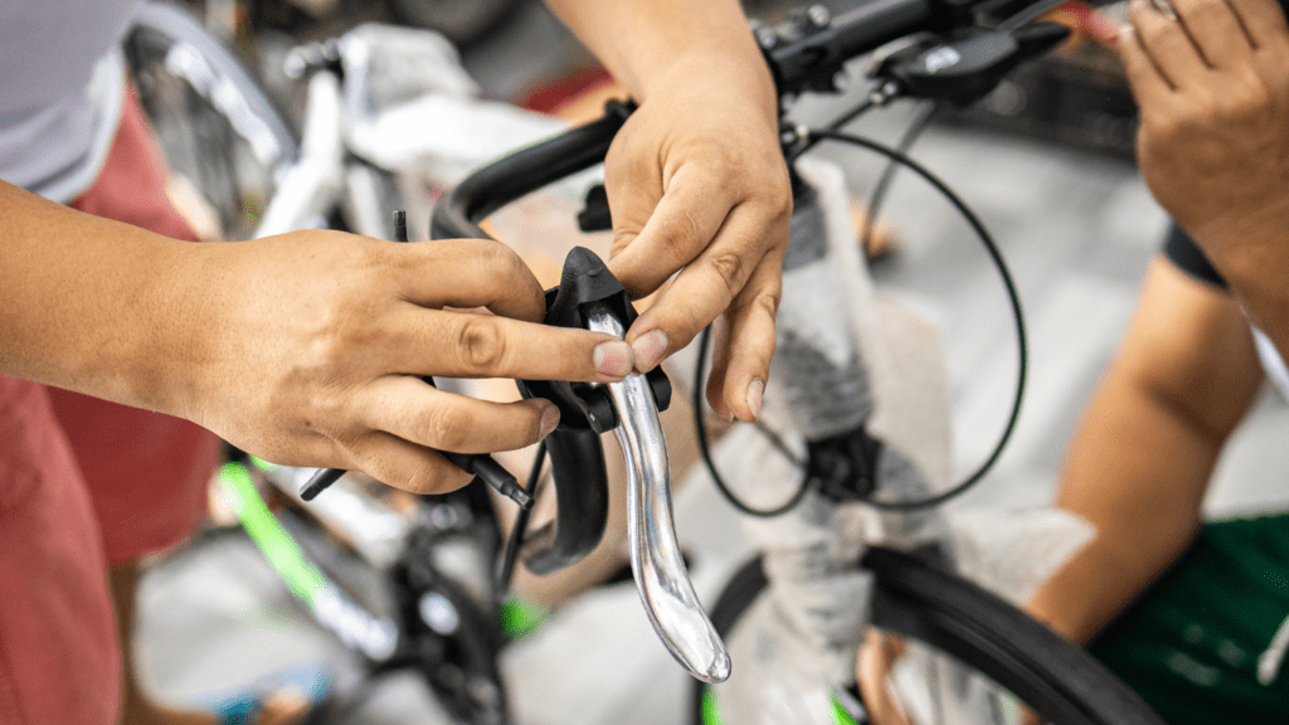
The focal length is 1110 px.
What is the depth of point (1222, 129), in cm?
52.9
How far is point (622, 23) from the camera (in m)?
0.55
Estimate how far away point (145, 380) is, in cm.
39.7
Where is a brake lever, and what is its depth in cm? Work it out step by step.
Position in the image: (641, 457)
Edge pixels: (572, 252), (699, 677)
Apparent span = sqrt((699 - 572)**2 + (677 - 252)**2) = 444 px
Real span ~ 16.0 cm
Depth = focal length * real span / apparent span = 1110 * 16.0 / 444 = 40.0 cm
